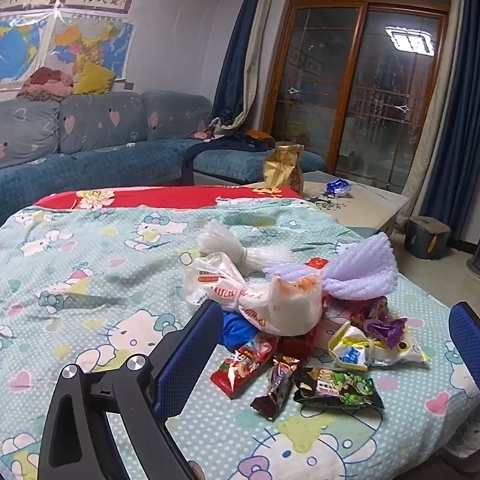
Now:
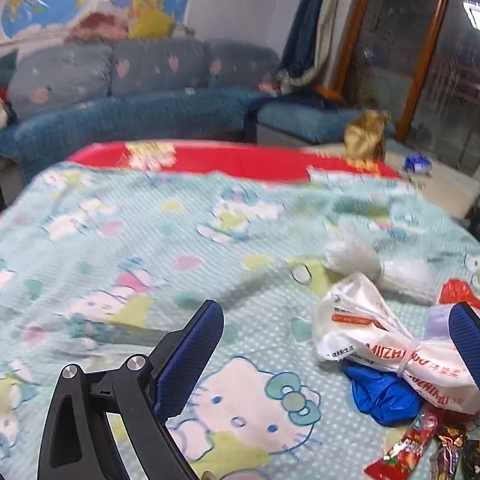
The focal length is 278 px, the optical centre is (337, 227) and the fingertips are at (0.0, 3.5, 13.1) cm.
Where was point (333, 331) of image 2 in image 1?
[198, 287]
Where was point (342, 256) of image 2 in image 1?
[208, 242]
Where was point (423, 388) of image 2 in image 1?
[250, 315]
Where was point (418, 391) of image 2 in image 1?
[249, 320]
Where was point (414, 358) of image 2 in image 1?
[242, 294]
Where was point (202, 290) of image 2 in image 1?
[122, 271]
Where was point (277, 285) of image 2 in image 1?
[170, 267]
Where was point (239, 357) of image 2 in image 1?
[141, 310]
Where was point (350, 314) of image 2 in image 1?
[209, 275]
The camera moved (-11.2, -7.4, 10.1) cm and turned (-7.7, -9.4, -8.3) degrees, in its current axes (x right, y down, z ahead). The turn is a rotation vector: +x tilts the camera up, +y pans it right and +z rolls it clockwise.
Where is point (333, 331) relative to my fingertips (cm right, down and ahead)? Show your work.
In image 1: (198, 287)
Lens distortion: noticeable, but triangulation still works here
With the camera's turn undone = (198, 287) rotated by (7.7, 9.4, 8.3) degrees = (249, 230)
Disparity in y = 230 - 331 = -101 px
Pixels from centre = 230 - 227 = 3 px
Depth = (focal length * move down - pixels from centre * move ahead) / disparity = (278 * (-7.4) - 3 * 10.1) / (-101) = (-2057.2 - 30.3) / (-101) = -2087.5 / (-101) = 20.7 cm
Right of the camera ≈ -0.3 cm
Down from the camera ≈ 8.1 cm
Offset = (right, down, depth) - fingertips = (-0.3, 8.1, 20.7) - (0.0, 3.5, 13.1) = (-0.3, 4.6, 7.6) cm
Between the fingers? no
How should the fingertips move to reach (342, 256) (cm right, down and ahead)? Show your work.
In image 1: (208, 242)
Lens distortion: too large to triangulate
Depth by eye ≈ 25.3 cm
Right of the camera = (x - centre x) * depth / focal length = (342 - 337) * 25.3 / 278 = 0.5 cm
Down from the camera = (y - centre y) * depth / focal length = (256 - 227) * 25.3 / 278 = 2.6 cm
Offset = (right, down, depth) - fingertips = (0.5, 2.6, 25.3) - (0.0, 3.5, 13.1) = (0.5, -0.9, 12.2) cm
Between the fingers? no
